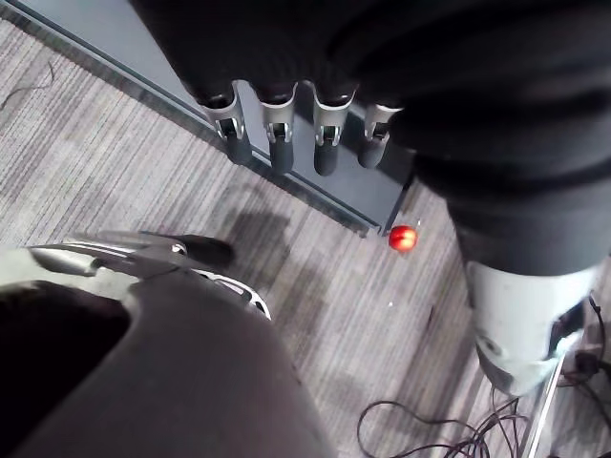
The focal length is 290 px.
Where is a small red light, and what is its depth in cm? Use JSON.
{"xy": [404, 236], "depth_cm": 66.4}
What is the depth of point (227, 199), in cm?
58.7
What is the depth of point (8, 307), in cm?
12.8
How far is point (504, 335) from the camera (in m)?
0.09
